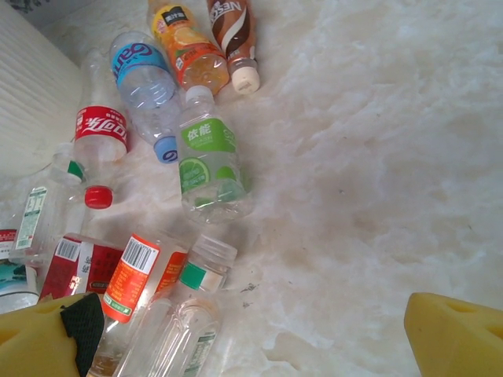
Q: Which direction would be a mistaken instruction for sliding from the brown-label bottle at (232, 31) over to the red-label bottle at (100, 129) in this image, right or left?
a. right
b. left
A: a
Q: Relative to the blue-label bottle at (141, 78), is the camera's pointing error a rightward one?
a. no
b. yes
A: b
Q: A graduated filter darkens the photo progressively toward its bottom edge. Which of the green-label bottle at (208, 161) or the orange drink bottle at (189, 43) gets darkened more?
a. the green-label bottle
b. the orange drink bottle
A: a
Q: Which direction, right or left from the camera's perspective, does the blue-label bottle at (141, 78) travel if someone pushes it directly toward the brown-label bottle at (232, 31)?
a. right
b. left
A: a
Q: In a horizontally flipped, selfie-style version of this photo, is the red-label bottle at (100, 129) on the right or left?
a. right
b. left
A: a
